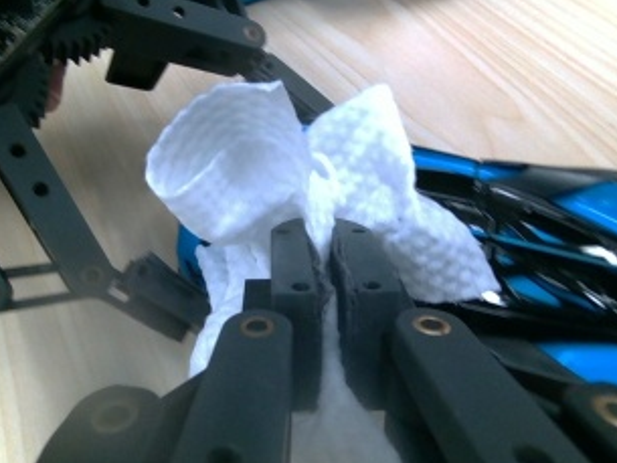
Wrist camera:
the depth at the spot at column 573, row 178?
118 mm

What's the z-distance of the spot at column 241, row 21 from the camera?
133 mm

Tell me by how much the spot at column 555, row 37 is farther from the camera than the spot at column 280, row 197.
95 mm

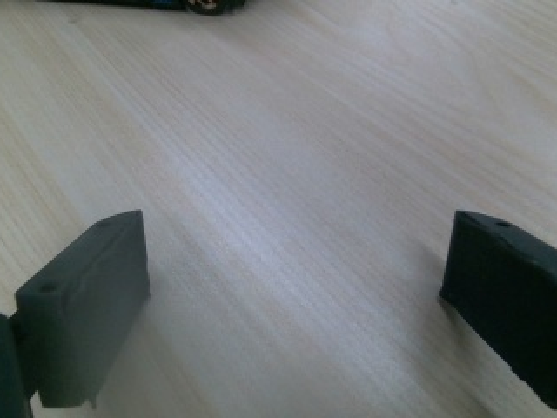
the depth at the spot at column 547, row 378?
61 mm

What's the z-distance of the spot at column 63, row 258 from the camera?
67 mm

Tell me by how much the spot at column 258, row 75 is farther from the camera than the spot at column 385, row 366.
47 mm

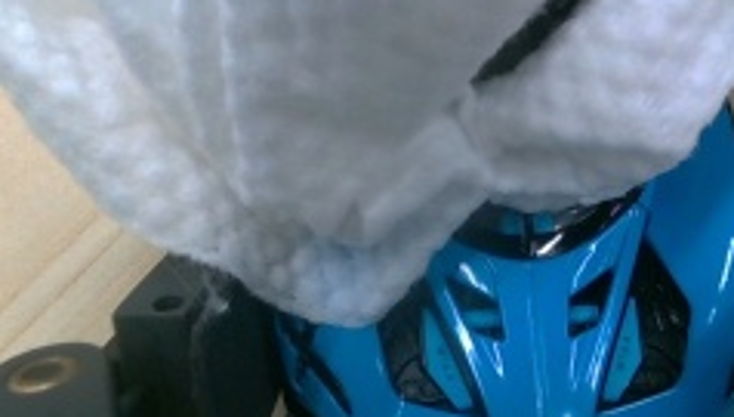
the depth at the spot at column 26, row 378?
62 mm

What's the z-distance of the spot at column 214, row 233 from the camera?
72 mm

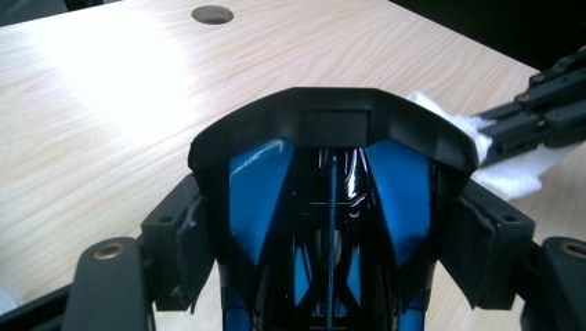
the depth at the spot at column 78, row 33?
302 mm

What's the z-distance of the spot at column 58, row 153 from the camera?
210 mm

